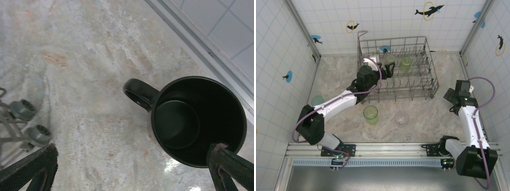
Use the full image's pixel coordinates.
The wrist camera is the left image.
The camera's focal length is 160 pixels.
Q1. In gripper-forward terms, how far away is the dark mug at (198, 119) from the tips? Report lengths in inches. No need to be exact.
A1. Still 4 inches.

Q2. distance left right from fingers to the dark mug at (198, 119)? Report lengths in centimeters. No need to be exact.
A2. 10 centimeters to the right or so.

